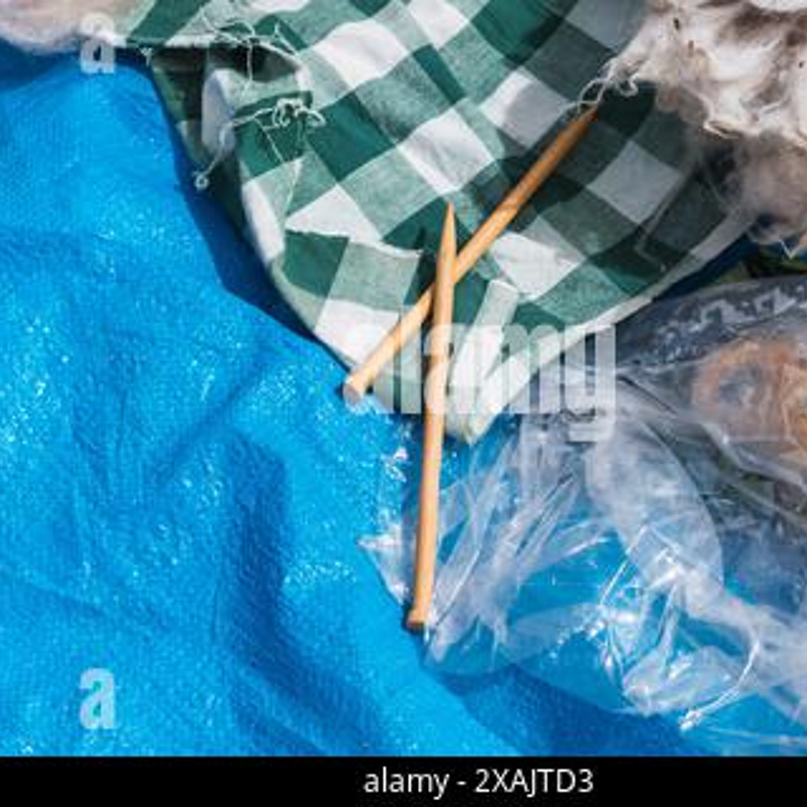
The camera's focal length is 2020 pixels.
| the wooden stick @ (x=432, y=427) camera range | 1.2 m |
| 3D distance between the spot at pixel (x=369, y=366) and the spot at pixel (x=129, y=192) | 0.2 m |
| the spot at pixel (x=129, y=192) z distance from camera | 1.3 m |
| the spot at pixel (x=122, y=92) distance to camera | 1.3 m |
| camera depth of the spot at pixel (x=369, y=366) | 1.2 m |
